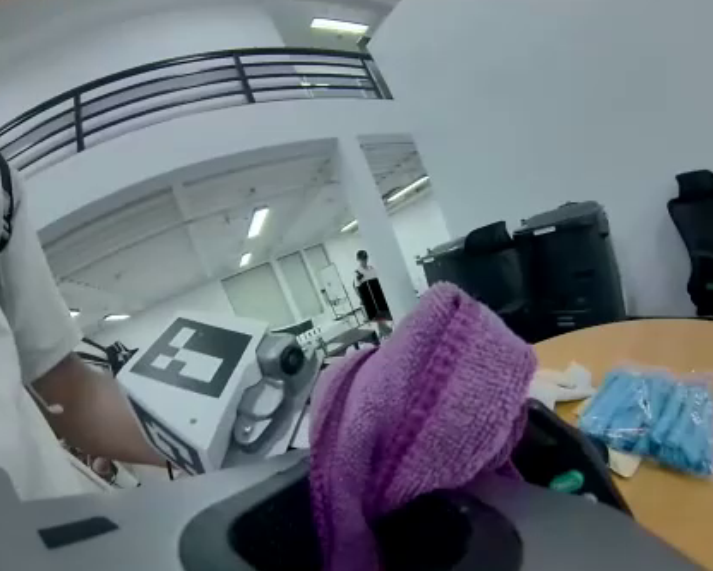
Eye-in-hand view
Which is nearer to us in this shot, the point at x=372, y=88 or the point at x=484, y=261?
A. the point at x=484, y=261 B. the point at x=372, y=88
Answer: A
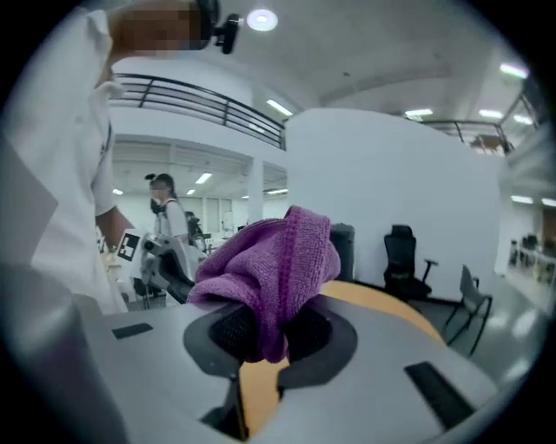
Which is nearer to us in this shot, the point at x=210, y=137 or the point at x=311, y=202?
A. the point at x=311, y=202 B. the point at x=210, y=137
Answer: B
